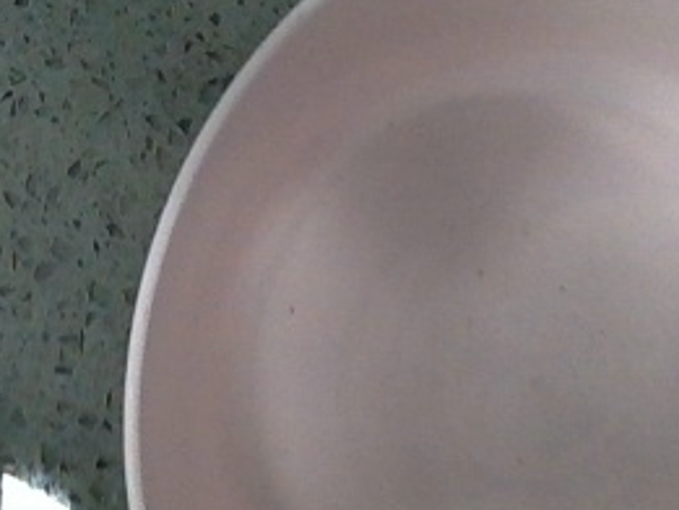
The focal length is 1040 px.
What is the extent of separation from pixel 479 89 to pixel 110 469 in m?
0.077

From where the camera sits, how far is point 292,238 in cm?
15.0

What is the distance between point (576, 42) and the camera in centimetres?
14.9

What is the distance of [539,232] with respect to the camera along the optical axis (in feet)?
0.517

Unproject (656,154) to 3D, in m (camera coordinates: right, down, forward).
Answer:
(0.045, -0.014, 0.159)

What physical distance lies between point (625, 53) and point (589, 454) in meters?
0.057

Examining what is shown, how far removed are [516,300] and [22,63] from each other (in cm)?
7.9

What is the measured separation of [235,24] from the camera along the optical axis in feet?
0.498

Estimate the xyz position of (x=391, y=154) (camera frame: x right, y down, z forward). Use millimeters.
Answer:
(7, -14, 154)

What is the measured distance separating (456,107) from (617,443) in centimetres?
5.5

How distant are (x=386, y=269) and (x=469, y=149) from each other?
0.071ft

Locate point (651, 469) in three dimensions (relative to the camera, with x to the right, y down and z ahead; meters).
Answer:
(0.046, 0.032, 0.159)

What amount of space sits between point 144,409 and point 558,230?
76mm

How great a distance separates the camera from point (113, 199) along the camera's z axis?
0.147m

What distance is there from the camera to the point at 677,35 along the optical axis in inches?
5.68

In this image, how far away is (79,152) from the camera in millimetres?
146

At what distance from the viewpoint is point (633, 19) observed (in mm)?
142

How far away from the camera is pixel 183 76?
15.0 centimetres
